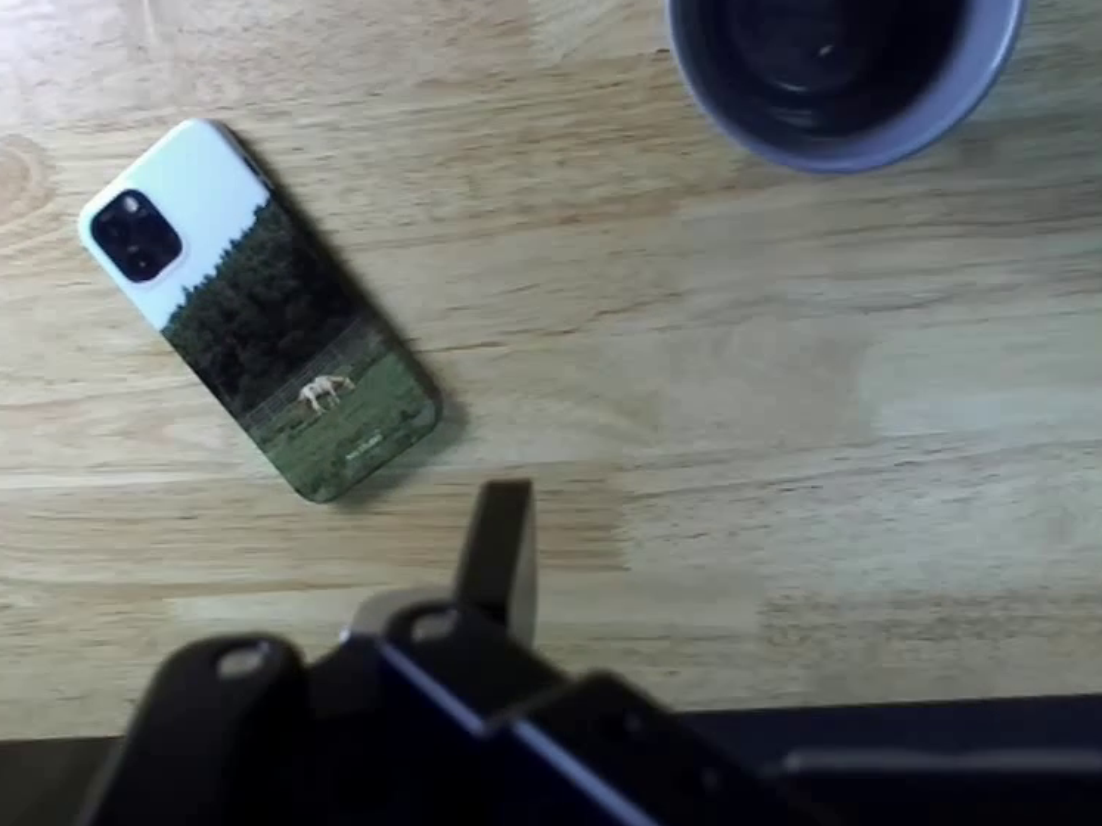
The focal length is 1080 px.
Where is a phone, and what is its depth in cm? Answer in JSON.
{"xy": [213, 258], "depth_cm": 41.6}
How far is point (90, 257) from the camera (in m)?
0.430
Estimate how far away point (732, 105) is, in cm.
28.2
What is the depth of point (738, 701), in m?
0.468
